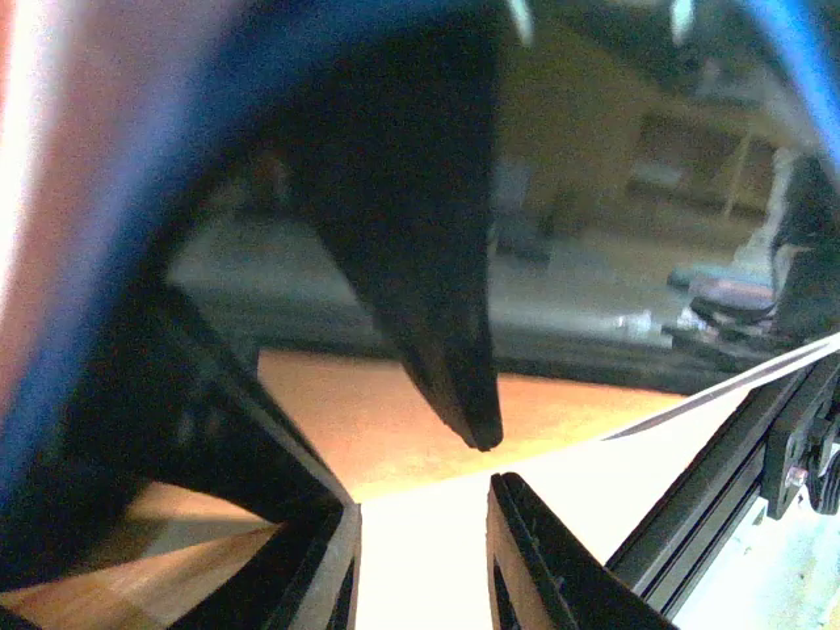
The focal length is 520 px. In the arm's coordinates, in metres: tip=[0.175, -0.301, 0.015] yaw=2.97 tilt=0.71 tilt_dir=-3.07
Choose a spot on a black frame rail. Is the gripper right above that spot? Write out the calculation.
Black frame rail: pixel (735, 487)
Spot straight below the gripper: (387, 478)
Offset right in the picture: about 0.210 m
Offset up in the picture: about -0.094 m
Picture right, in the arm's axes = (cos(yaw), sin(yaw)) = (cos(2.97), sin(2.97)) = (-0.985, 0.171)
Picture up, in the arm's axes = (-sin(yaw), cos(yaw)) = (-0.171, -0.985)
Move = offset right * picture right + offset up * picture up = 0.210 * (-0.985, 0.171) + (-0.094) * (-0.171, -0.985) = (-0.191, 0.129) m
Target = tip + move = (0.175, -0.301) + (-0.191, 0.129) = (-0.016, -0.172) m
Length of the move = sqrt((-0.191)^2 + 0.129^2) = 0.230 m
Lined up (within 0.02 m)? 0.230 >= 0.02, so no
